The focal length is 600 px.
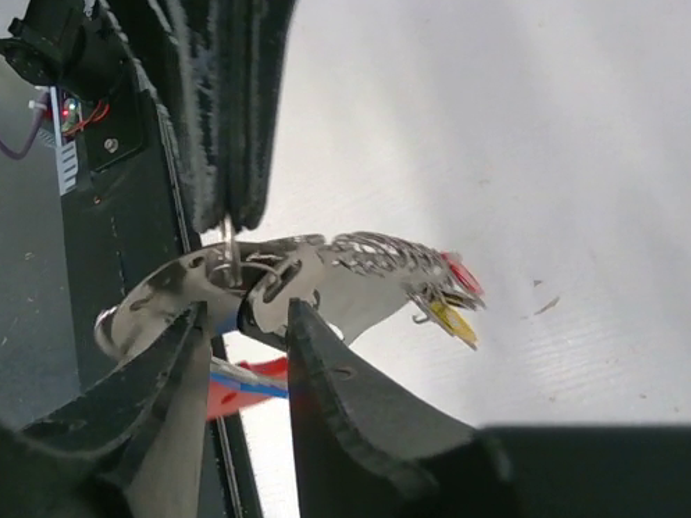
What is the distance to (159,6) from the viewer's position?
4.95 inches

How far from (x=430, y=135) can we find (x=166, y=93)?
0.344 meters

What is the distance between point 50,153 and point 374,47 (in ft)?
1.183

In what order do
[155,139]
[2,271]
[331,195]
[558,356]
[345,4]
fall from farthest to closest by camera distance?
[2,271], [155,139], [345,4], [331,195], [558,356]

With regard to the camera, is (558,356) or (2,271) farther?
(2,271)

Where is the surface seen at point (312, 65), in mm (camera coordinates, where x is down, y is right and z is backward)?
(-165, -29, -510)

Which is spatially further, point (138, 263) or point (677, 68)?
point (138, 263)

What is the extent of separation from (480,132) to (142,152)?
1.008 ft

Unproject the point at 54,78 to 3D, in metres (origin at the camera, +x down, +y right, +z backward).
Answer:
(-0.170, -0.271, -0.522)

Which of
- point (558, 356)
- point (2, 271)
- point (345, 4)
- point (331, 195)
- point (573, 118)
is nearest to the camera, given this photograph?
point (558, 356)

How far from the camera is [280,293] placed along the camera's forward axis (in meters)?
0.159

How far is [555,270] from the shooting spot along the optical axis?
1.344 ft

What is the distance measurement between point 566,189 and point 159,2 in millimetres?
347

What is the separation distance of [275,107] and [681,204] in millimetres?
347

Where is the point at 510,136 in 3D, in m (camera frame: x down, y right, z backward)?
(-0.086, 0.113, -0.438)

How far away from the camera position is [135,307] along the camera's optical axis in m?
0.153

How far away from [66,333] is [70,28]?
286 millimetres

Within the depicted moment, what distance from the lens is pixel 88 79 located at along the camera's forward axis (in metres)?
0.553

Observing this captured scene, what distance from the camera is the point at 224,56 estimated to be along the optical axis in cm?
11.1

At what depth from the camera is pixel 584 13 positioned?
0.439m

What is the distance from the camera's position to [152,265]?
521mm

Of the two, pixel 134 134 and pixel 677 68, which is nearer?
pixel 677 68

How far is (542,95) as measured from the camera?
0.437 m
